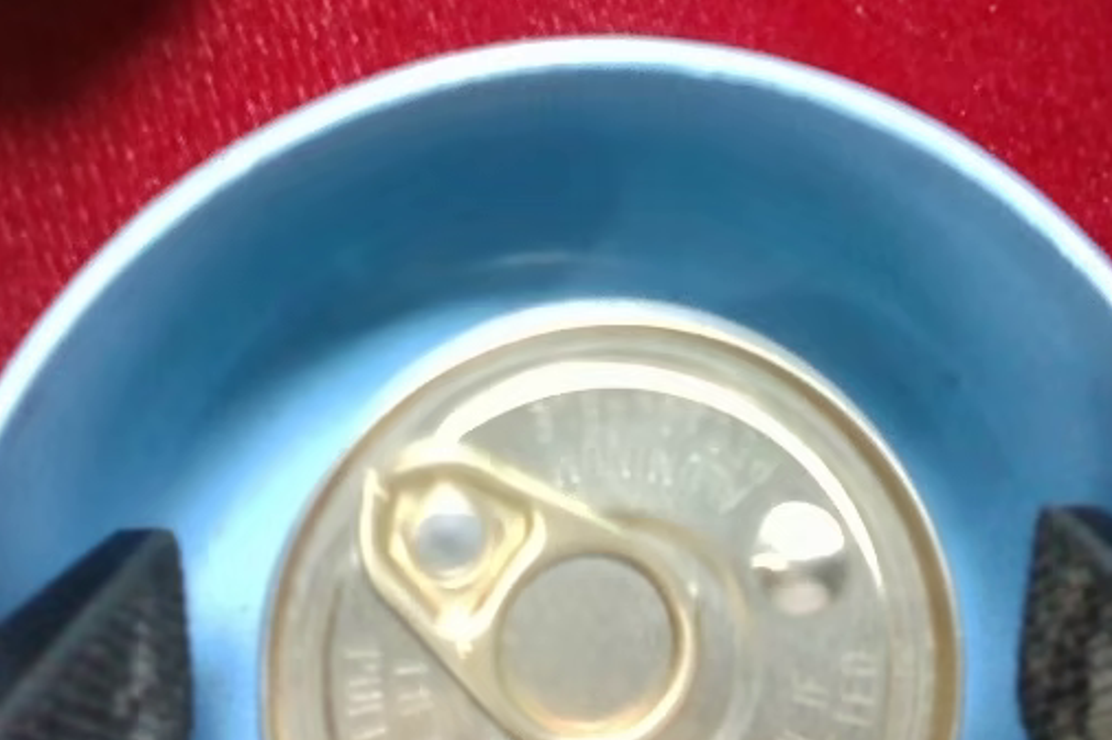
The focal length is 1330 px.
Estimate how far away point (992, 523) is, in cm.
14.8
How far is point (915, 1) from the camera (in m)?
0.168
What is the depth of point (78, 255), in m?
0.159
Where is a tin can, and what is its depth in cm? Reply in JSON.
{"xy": [605, 604], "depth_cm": 14.8}
